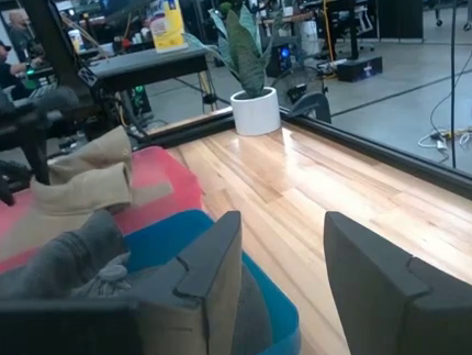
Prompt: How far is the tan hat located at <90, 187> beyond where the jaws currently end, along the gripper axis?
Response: 24.6 cm

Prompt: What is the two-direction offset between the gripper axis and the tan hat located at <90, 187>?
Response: 18.1 cm to the left, then 9.7 cm down

